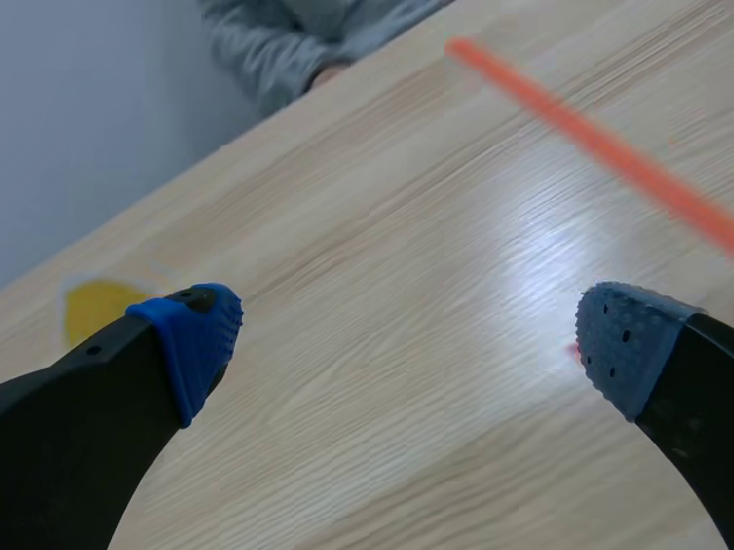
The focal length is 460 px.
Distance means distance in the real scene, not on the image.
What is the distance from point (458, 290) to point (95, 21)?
0.761m

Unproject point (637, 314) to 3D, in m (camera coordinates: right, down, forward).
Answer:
(0.054, 0.008, 0.090)

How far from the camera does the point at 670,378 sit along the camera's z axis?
0.084m

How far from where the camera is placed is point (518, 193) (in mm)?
325

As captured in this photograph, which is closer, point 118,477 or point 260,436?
point 118,477

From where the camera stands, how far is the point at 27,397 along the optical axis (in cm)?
6.1

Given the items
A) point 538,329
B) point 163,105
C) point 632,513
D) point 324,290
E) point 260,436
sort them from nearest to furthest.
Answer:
point 632,513
point 538,329
point 260,436
point 324,290
point 163,105

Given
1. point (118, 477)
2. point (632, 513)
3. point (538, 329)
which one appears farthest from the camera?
point (538, 329)

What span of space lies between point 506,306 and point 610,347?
18.5cm

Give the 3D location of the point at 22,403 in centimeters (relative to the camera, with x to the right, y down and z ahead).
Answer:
(-4.6, 1.7, 6.0)

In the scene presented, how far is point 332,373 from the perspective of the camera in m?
0.300

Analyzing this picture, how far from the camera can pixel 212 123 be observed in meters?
0.916

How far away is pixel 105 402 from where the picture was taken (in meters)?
0.074

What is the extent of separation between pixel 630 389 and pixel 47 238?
0.944 metres

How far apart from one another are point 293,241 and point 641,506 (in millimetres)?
290

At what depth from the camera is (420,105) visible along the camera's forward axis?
0.418 meters

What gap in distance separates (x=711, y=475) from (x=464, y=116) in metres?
0.355

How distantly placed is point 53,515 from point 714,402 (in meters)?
0.105

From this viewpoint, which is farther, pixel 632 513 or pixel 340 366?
pixel 340 366

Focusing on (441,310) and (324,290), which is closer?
(441,310)

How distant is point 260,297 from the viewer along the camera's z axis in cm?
36.2

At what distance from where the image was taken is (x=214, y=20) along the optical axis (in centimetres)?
74.9

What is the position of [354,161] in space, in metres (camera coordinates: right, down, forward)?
(-0.011, -0.100, 0.409)
